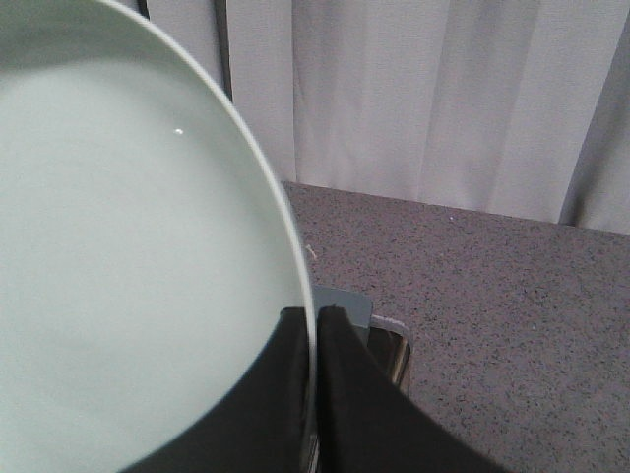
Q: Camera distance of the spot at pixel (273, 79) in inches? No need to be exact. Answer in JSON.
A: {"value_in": 20}
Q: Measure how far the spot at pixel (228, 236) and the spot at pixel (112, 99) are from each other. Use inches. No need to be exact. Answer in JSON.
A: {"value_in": 2}
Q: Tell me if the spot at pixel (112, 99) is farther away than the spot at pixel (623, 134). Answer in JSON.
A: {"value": false}
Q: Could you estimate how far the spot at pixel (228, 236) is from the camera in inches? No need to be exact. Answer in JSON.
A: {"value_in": 6}
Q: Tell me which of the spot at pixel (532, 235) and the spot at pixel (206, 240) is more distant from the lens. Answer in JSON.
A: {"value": "spot at pixel (532, 235)"}
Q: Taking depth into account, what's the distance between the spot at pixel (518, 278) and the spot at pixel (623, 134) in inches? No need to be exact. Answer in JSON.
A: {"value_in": 7}
